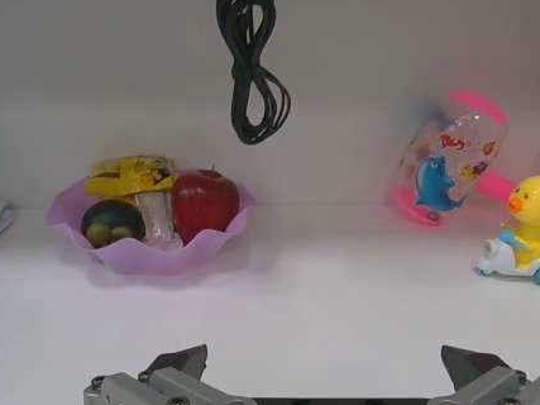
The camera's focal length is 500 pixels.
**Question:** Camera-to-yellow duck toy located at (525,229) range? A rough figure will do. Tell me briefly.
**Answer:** Approximately 501 mm.

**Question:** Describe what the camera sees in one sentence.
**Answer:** A purple wavy-edged bowl holding a red apple, a yellow packet and other items sits on a white surface, with a bundle of black cable hanging above, and a clear pink-ended toy and a yellow duck toy on the right.

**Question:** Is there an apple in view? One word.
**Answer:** Yes

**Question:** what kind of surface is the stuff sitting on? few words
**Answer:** A plain white surface

